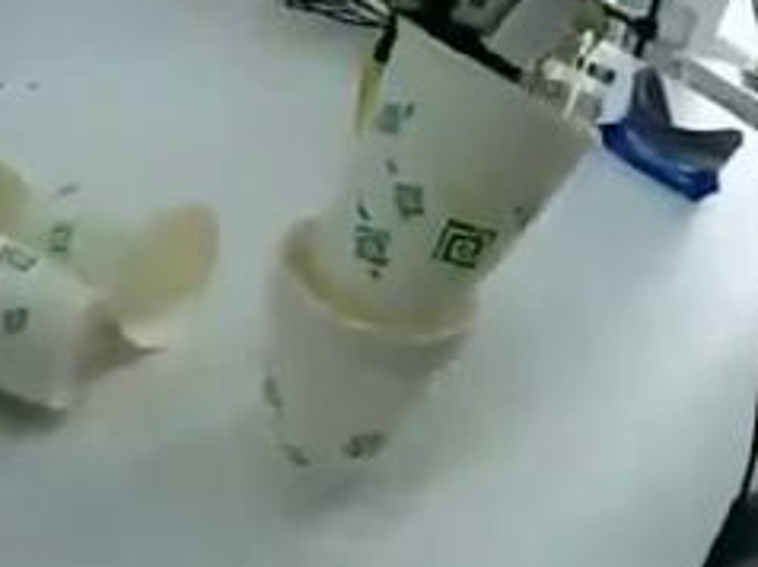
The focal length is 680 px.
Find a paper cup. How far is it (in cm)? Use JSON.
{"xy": [457, 160], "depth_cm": 18.3}
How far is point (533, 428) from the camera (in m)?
0.339
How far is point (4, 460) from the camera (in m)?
0.253
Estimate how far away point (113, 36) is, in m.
0.677
